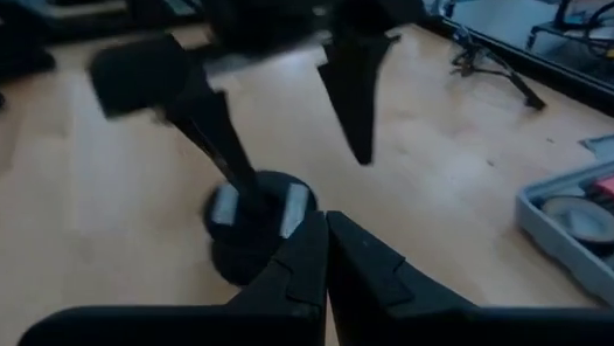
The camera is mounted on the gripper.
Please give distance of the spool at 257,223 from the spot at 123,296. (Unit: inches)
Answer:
3 inches
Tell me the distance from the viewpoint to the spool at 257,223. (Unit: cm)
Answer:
21 centimeters
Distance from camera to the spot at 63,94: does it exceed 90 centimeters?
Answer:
No
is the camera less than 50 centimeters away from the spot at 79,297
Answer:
Yes
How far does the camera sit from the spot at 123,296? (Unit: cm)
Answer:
21 centimeters
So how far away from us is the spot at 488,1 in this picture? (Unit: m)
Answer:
3.19 meters
